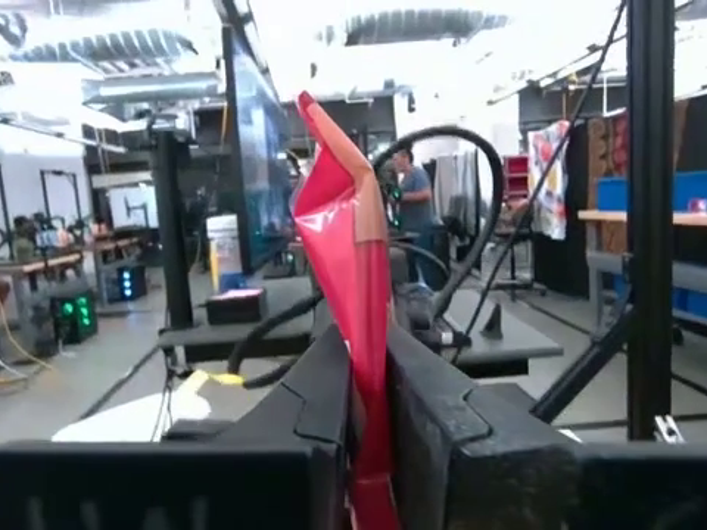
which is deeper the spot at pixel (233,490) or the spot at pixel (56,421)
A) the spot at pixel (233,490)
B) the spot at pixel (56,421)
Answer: B)
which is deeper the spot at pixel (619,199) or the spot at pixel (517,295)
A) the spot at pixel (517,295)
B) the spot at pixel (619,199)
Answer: A)
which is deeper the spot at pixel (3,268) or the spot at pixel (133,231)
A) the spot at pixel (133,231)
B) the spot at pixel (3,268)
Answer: A)
